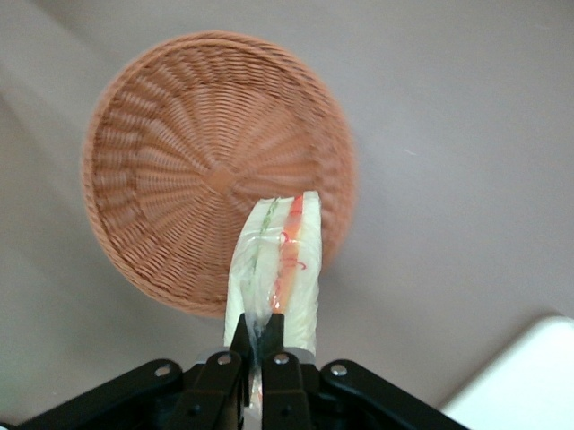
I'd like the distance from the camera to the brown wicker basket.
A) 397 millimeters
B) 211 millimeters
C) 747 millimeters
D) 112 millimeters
A
